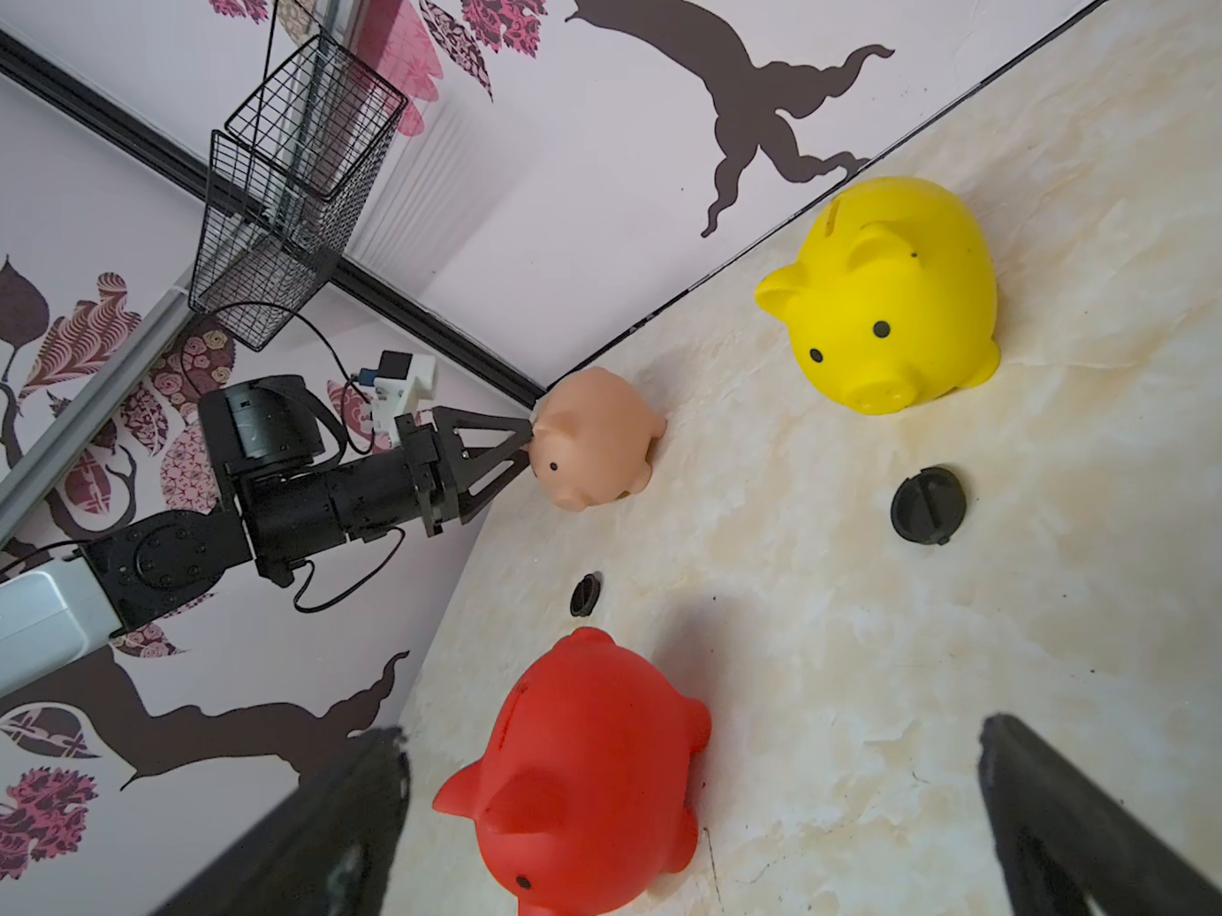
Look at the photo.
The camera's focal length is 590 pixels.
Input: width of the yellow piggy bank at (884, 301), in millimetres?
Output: 100
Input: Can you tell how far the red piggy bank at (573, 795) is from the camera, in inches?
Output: 10.3
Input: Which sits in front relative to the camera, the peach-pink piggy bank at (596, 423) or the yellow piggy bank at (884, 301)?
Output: yellow piggy bank
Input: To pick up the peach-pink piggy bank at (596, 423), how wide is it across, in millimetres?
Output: 101
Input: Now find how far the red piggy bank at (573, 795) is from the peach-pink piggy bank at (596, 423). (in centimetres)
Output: 29.3
